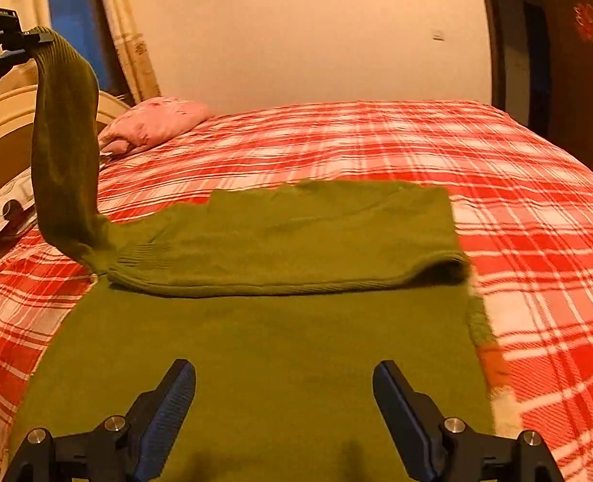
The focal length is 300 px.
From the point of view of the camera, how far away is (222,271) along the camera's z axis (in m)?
0.283

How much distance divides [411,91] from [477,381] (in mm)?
2140

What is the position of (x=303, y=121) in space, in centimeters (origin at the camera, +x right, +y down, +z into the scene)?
(2.4, -37.7, 87.7)

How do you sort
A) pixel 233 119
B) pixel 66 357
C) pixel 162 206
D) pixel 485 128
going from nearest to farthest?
1. pixel 66 357
2. pixel 162 206
3. pixel 485 128
4. pixel 233 119

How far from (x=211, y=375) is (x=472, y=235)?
0.288 meters

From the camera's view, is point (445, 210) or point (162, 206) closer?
point (445, 210)

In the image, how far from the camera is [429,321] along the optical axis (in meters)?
0.191

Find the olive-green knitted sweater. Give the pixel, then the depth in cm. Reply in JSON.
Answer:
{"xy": [260, 363], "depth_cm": 18.6}

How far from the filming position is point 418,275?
0.230 meters

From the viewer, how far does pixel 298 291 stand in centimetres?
23.7

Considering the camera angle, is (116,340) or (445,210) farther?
(445,210)

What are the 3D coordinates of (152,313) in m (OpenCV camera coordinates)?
(-0.135, 0.064, 0.247)

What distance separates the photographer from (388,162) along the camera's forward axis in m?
0.469

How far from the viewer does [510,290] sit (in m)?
0.207

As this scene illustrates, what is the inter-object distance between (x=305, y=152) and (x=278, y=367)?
49.5 cm

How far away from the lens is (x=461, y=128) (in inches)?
26.64

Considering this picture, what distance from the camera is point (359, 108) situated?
101.4cm

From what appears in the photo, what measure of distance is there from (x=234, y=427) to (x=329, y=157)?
477 mm
